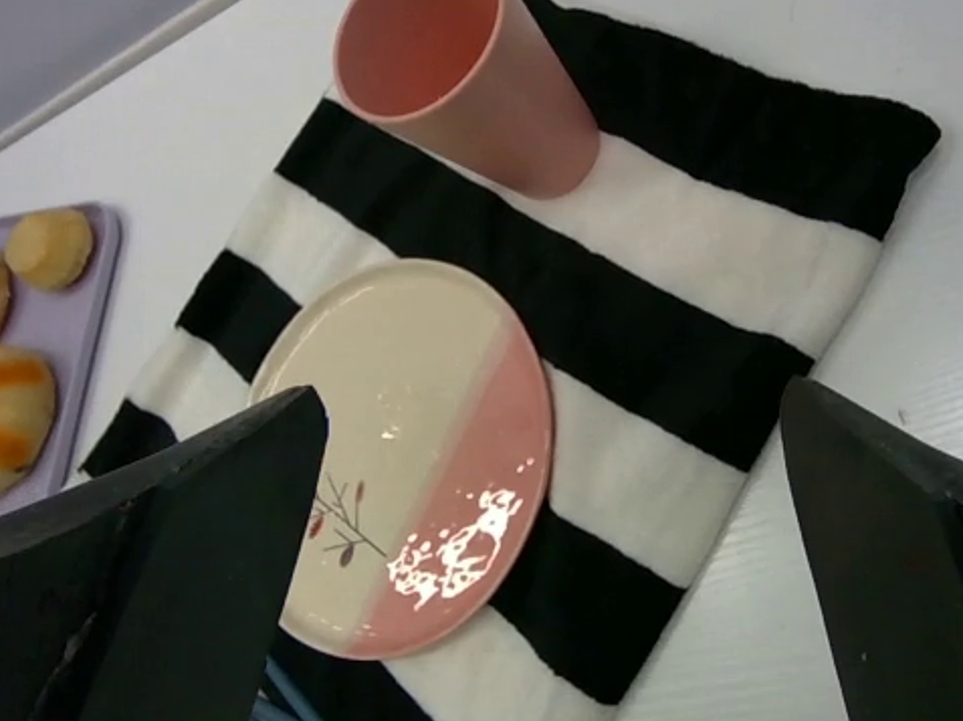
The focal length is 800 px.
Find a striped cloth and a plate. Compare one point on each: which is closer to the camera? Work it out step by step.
Striped cloth: at (685, 283), depth ≈ 38.2 cm
Plate: at (420, 360), depth ≈ 42.9 cm
Depths: 38.2 < 42.9
Closer: striped cloth
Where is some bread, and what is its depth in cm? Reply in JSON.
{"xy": [3, 384], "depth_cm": 54.0}
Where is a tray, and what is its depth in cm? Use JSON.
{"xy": [57, 324], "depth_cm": 59.3}
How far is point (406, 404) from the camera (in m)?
0.43
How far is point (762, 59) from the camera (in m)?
0.41
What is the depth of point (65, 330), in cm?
58.7
